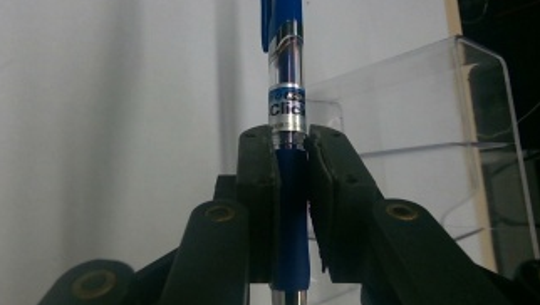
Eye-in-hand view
What's the distance between the point at column 391, row 17 and the point at column 448, row 20 (mm)?
=> 183 millimeters
depth of the point at column 61, row 153
Use mm.
=> 136 millimeters
Is the camera more than 300 millimeters away from the point at column 114, row 119? Answer yes or no.
=> No
Between the point at column 535, row 138 and the point at column 61, row 98, which is further from where the shot was taken?
=> The point at column 535, row 138
What distance separates the point at column 391, row 17 from the camera (mm)?
=> 319 millimeters
The point at column 36, row 292 and the point at column 448, row 20: which one is nearer to the camera?
=> The point at column 36, row 292
So how far is the point at column 36, row 292 from the point at column 61, row 153 (mm)?
=> 50 millimeters
How far is it from the point at column 61, row 98 over to the point at column 114, row 119 (mm)?
=> 22 millimeters
